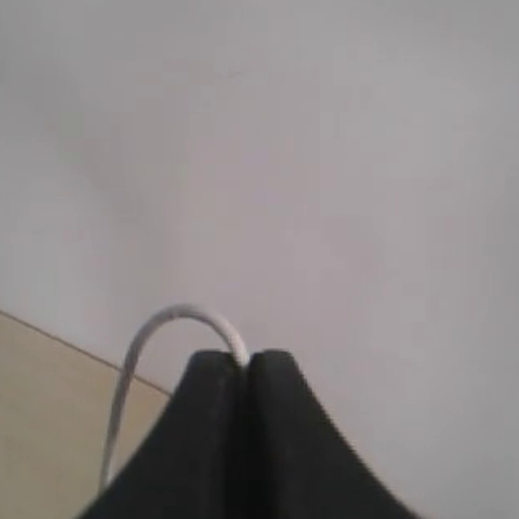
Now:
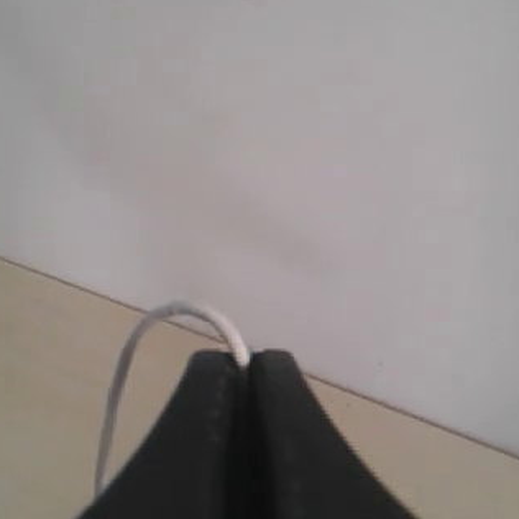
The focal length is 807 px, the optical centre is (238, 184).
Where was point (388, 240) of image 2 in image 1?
[346, 312]
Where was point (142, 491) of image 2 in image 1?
on the gripper
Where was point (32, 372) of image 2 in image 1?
out of view
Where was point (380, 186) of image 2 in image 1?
[343, 261]
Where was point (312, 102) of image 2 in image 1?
[288, 176]
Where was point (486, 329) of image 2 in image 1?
[431, 406]
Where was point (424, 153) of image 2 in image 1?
[387, 234]
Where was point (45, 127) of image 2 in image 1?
[28, 172]
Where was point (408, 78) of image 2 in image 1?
[378, 164]
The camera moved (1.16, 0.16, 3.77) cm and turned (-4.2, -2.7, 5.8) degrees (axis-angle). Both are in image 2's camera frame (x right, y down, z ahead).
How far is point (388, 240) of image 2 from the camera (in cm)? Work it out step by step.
In image 1: (346, 312)
Lens distortion: small
With the camera's turn undone = (346, 312) rotated by (4.2, 2.7, -5.8) degrees = (393, 239)
Disparity in x = 393 - 388 = 5 px, too small to triangulate
Depth by eye ~ 60.3 cm
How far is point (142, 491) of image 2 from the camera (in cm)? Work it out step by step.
In image 1: it moves with the camera, so can't triangulate
Depth by eye ~ 7.9 cm
